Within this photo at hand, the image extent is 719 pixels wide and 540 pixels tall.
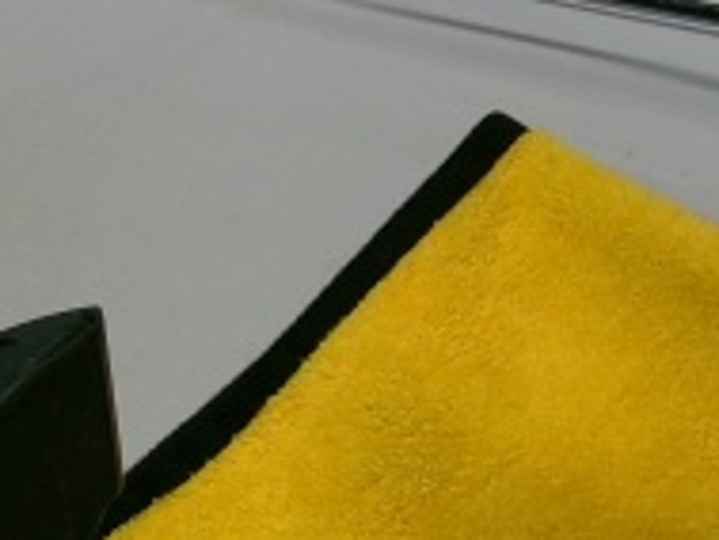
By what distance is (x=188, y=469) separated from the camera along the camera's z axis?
7.07 inches

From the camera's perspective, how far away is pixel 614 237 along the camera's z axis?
187 millimetres

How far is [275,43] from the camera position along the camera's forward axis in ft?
0.911

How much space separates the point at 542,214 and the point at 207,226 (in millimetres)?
91

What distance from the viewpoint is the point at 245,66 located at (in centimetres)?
27.4

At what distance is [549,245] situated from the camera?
190 millimetres

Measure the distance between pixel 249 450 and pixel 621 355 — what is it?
0.081 metres

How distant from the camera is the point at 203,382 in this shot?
0.640 ft

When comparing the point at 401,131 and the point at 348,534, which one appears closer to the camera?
the point at 348,534

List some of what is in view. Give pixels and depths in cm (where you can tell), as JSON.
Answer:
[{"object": "black wire rack", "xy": [656, 1]}, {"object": "cloth", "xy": [580, 488], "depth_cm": 15.3}]

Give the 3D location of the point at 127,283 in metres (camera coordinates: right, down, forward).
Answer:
(-0.060, 0.004, 0.223)

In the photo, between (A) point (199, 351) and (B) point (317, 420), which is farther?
(A) point (199, 351)

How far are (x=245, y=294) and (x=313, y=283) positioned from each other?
0.018 m

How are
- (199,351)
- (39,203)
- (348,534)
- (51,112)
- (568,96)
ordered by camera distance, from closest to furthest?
1. (348,534)
2. (199,351)
3. (568,96)
4. (39,203)
5. (51,112)

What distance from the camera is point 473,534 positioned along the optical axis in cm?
15.3

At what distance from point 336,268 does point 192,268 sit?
4.0cm

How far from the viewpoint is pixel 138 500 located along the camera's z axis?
0.177 metres

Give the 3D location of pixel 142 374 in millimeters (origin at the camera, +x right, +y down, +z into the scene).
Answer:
(-51, 25, 202)
